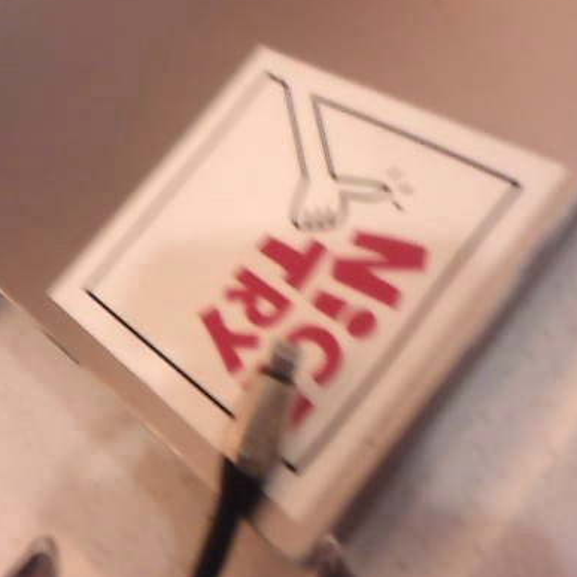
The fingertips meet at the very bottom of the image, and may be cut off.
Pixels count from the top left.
Q1. is the red-lettered sticker at (316,278) on the gripper's right side
True or false?
A1. true

Q2. Estimate how much forward motion is left before the fingertips draw level with the red-lettered sticker at (316,278). (Unit: mm) Just the number.
A2. 70

